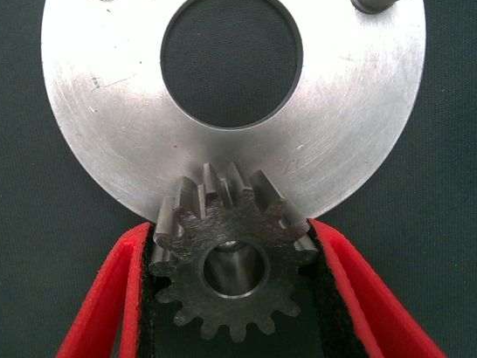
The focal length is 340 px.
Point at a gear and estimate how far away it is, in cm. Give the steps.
Pixel: (231, 251)
Edges: (206, 338), (256, 173)
Apparent span = √((256 − 206)² + (338 − 173)²) = 172 px
Actual span ≈ 4.8 cm
Depth = focal length × actual span / apparent span = 340 × 4.8 / 172 = 9.5 cm
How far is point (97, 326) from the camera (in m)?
0.070
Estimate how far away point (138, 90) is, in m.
0.122
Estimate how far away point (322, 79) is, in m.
0.120
